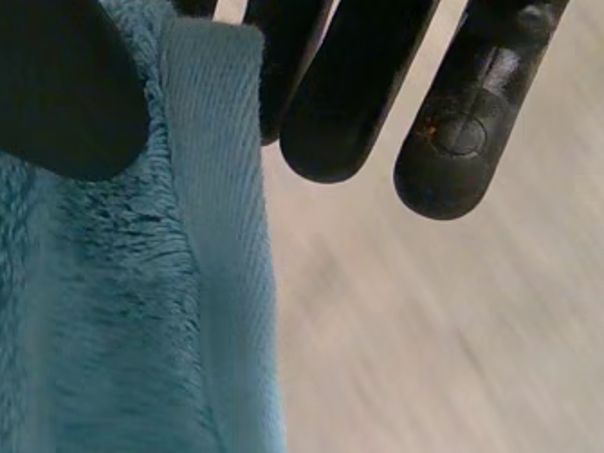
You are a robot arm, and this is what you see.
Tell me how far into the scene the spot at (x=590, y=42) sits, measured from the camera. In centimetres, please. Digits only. 52.9
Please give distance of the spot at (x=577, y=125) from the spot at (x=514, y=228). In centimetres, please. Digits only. 8.5
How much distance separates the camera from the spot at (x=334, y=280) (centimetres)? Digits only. 57.2
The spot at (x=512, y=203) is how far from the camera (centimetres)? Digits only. 53.3
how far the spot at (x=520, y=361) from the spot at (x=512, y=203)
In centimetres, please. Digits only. 11.2
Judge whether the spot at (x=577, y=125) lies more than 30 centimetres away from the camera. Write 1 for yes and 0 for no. 1
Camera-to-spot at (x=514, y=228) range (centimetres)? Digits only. 53.0
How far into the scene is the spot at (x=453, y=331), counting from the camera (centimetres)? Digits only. 53.5
